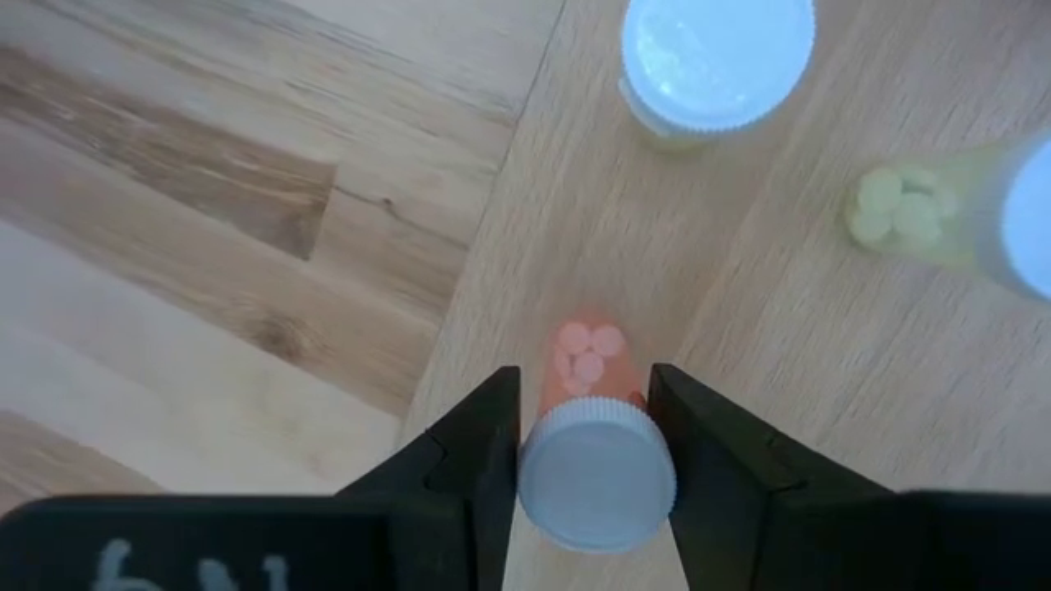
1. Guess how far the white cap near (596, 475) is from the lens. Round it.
The depth is 3in.
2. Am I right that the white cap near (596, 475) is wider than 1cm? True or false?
True
